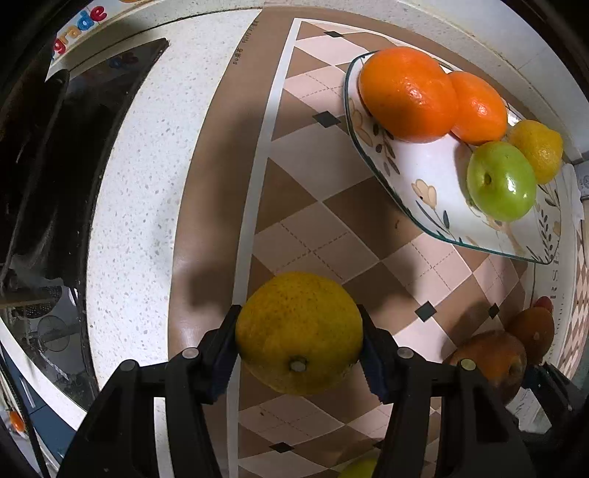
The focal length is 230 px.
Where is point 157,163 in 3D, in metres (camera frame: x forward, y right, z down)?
(0.126, -0.096, -0.059)

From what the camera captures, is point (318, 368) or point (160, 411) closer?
point (318, 368)

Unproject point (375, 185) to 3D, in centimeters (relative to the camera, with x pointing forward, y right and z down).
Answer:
(13.0, 4.9, -4.0)

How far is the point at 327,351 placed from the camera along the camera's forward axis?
0.07m

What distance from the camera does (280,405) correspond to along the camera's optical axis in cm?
12.2

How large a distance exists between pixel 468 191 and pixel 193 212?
189 millimetres

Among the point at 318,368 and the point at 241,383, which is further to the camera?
the point at 241,383

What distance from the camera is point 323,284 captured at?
0.09 meters

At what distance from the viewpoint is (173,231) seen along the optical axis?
0.409 feet

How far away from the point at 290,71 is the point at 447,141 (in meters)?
0.13

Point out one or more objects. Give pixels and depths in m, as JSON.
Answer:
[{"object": "yellow citrus fruit", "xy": [299, 331], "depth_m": 0.072}]

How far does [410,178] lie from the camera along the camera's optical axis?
123 millimetres

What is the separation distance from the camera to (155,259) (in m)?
0.12

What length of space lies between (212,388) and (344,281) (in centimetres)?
9.0

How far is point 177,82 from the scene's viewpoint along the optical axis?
0.423ft

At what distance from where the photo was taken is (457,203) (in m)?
0.12

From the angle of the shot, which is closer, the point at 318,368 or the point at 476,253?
the point at 318,368

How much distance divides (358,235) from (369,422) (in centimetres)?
13.6
